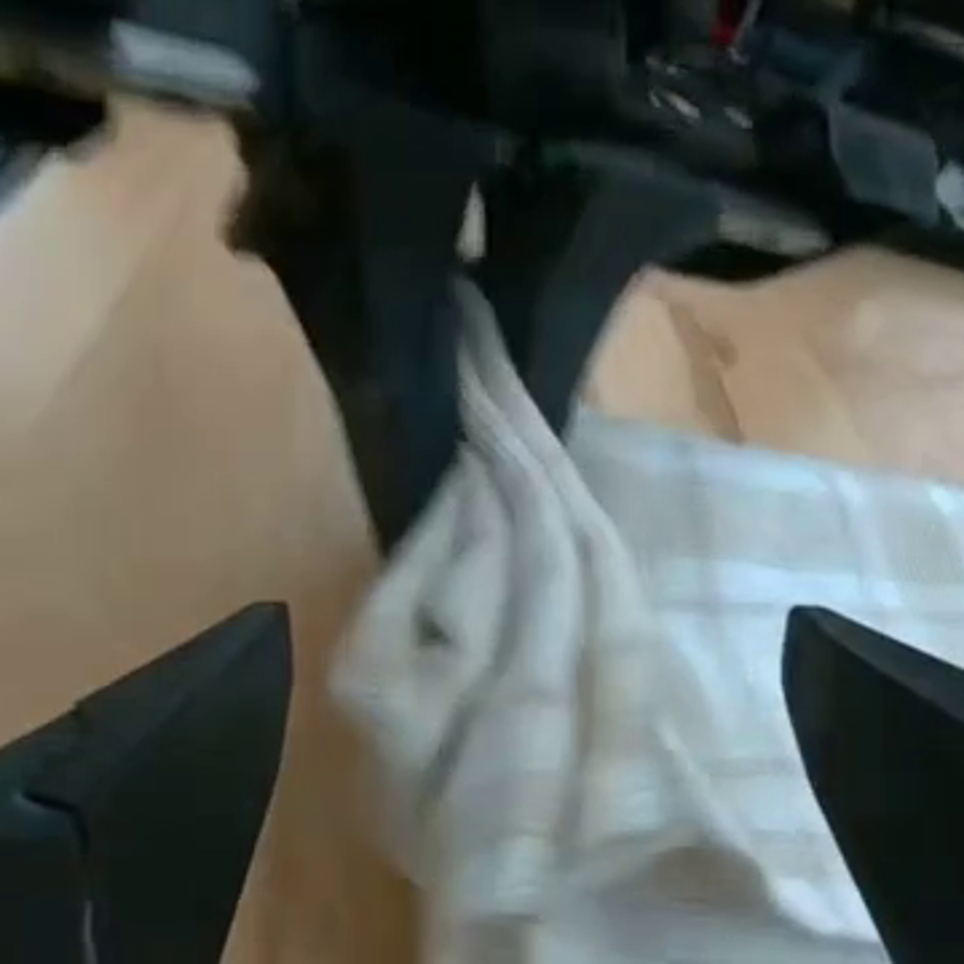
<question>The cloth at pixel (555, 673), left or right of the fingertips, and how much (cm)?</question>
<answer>0.4 right</answer>
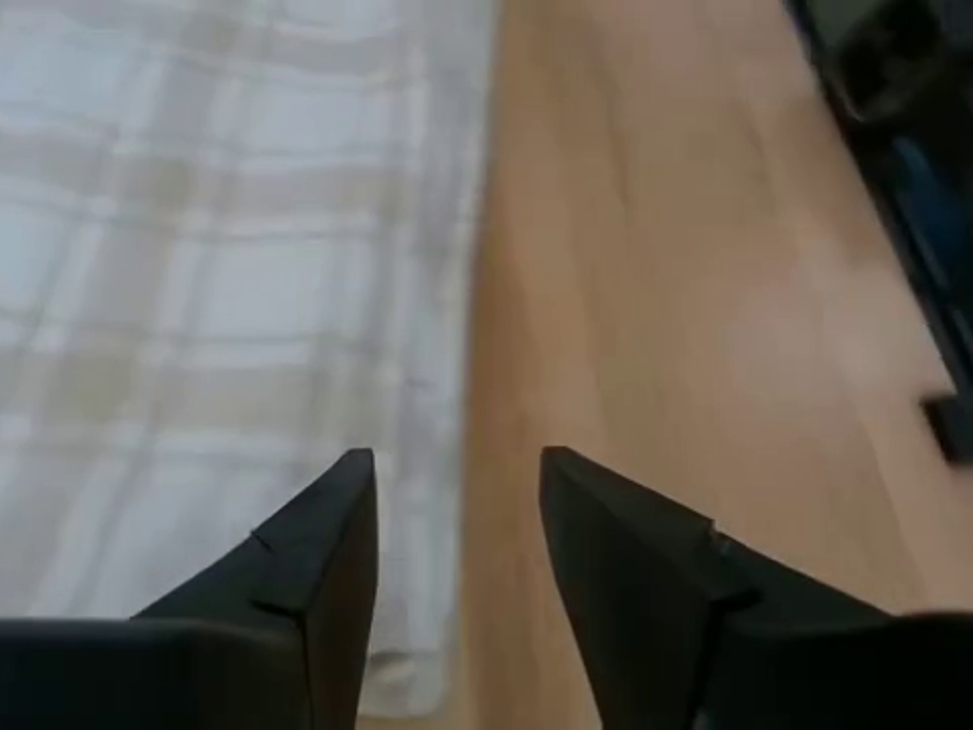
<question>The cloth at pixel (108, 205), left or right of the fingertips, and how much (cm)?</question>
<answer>10.2 left</answer>
